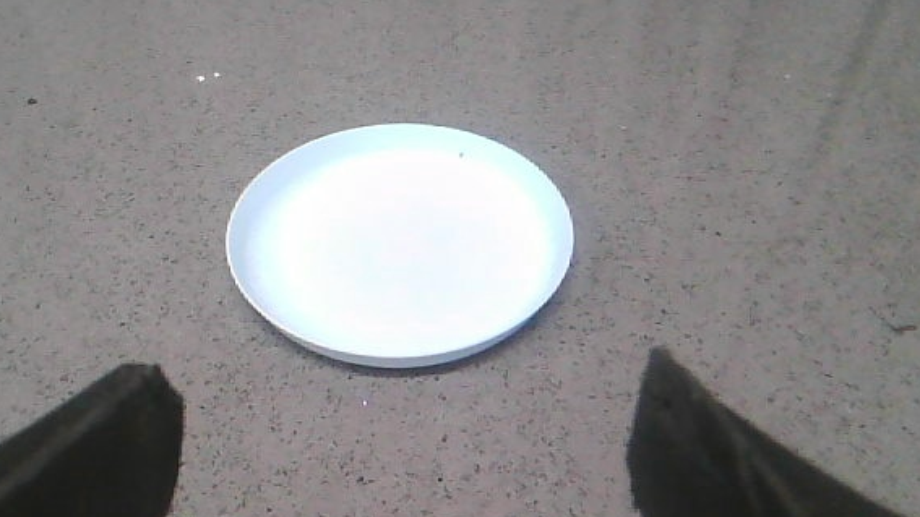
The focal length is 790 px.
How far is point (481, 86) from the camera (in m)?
0.558
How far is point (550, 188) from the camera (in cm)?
44.3
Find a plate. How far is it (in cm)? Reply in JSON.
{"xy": [391, 245], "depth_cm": 44.0}
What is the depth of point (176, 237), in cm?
44.9
